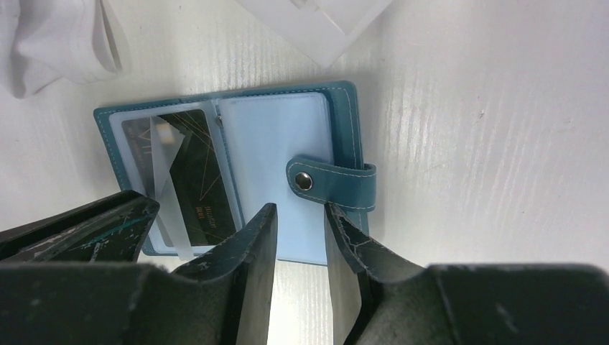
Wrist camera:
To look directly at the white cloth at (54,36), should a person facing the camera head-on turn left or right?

right

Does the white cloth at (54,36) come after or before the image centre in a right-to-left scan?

after

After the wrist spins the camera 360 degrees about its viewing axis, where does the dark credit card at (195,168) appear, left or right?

left

